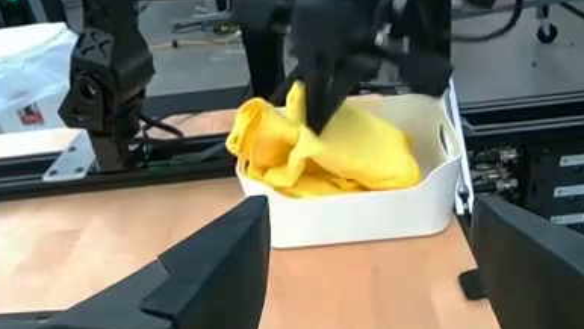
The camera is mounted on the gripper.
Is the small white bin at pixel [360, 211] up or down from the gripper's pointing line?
Down.

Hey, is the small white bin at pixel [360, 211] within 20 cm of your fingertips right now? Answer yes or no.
No.

